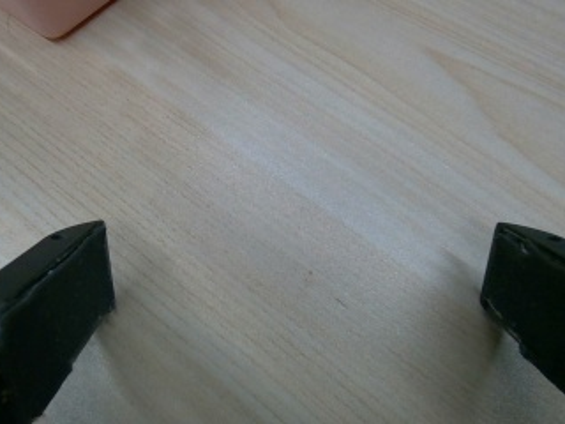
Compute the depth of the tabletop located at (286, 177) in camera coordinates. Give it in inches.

4.9

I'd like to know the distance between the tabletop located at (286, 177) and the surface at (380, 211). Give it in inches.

1.2

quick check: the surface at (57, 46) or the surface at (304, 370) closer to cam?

surface at (304, 370)

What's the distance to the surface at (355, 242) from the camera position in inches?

4.6

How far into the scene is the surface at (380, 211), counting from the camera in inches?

4.8

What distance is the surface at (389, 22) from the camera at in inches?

6.1

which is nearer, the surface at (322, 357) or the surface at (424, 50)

surface at (322, 357)

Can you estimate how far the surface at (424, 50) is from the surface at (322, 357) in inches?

4.7

